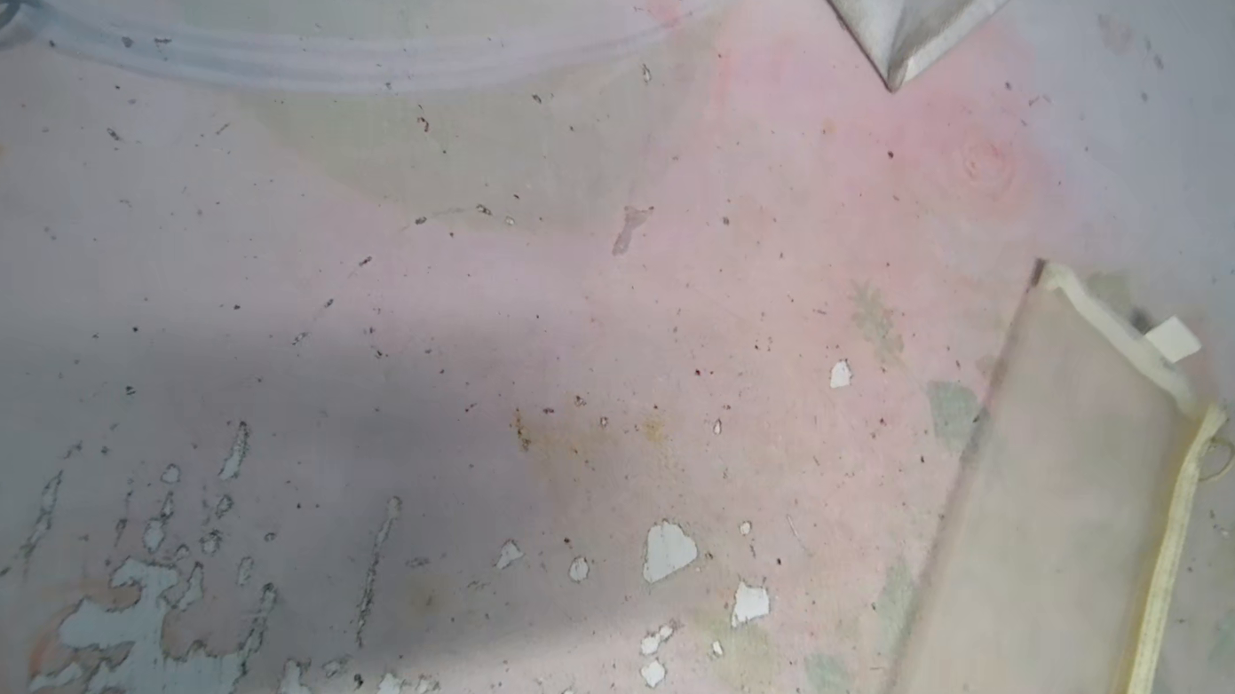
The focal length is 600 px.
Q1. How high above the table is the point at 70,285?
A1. Roughly 0.000 metres.

